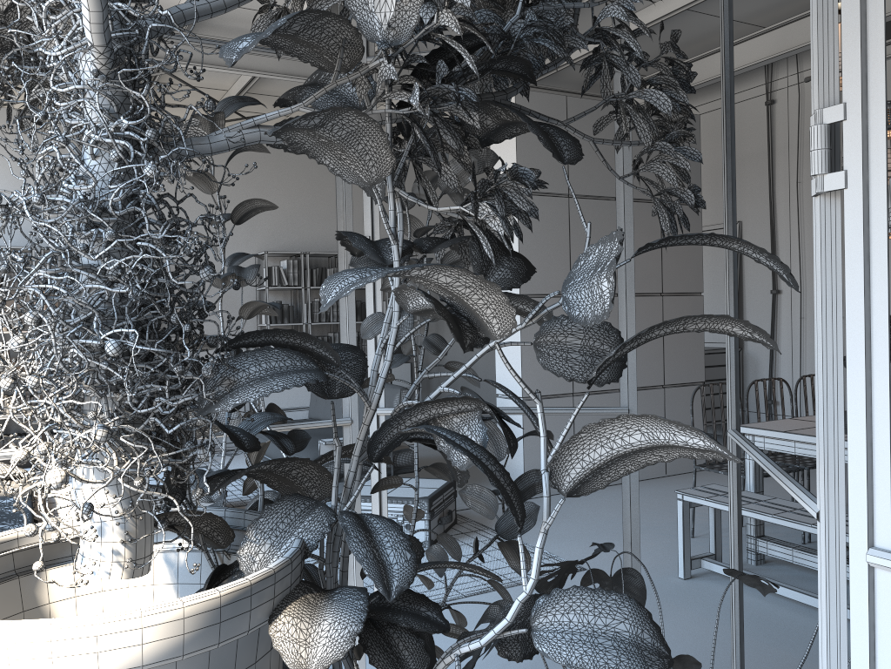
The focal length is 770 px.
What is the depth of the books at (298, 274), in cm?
918.9
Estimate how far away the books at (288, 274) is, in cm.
915.3
